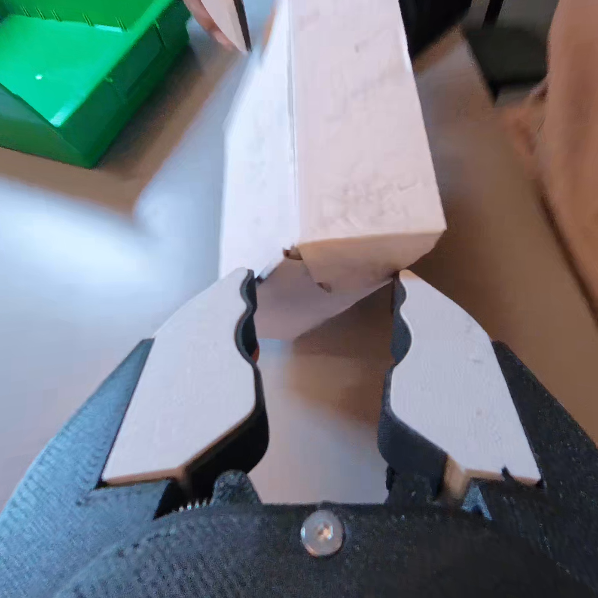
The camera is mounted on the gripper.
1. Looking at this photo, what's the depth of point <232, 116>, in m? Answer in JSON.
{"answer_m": 0.324}
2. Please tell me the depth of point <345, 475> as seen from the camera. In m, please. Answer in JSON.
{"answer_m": 0.192}
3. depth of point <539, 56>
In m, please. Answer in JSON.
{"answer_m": 0.373}
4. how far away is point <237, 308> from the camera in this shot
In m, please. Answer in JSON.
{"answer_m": 0.104}
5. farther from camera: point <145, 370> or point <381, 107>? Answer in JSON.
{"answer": "point <381, 107>"}
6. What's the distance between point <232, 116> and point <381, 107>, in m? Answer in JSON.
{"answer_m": 0.242}
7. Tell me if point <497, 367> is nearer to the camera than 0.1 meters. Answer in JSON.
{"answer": true}
